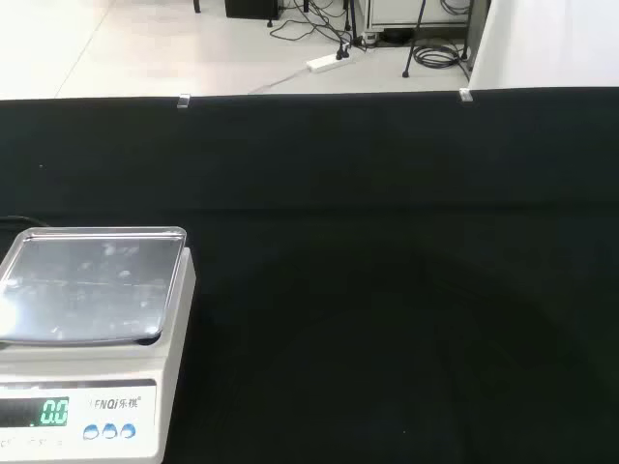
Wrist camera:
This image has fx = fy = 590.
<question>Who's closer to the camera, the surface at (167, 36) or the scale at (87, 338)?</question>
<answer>The scale at (87, 338)</answer>
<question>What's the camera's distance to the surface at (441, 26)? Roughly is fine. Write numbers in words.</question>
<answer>One hundred nineteen inches</answer>
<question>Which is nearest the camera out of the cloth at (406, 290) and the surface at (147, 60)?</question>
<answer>The cloth at (406, 290)</answer>
